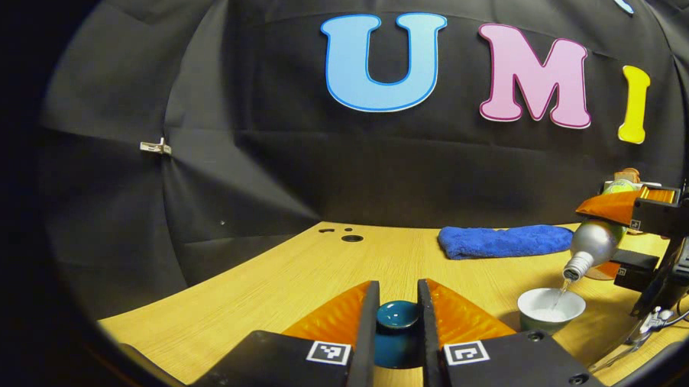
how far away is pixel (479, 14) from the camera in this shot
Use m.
The camera is 0.42 m from pixel (479, 14).

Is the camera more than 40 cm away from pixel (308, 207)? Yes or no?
yes

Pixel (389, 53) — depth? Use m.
0.52 m.

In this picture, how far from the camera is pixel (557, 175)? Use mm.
That's 500 mm.

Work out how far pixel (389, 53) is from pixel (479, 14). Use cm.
The distance is about 30 cm.

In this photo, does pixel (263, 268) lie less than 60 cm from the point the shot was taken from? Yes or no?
yes

